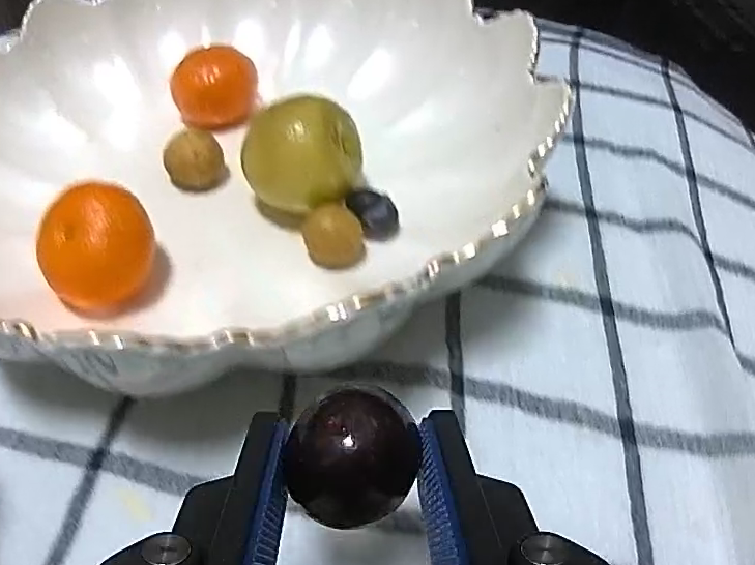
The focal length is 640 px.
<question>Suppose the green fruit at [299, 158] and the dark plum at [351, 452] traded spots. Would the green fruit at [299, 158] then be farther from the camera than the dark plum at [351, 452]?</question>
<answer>no</answer>
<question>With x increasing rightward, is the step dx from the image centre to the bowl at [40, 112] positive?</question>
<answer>no</answer>
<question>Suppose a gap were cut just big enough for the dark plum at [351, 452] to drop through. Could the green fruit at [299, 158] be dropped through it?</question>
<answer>no</answer>
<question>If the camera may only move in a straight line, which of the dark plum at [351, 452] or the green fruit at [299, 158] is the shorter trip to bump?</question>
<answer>the dark plum</answer>
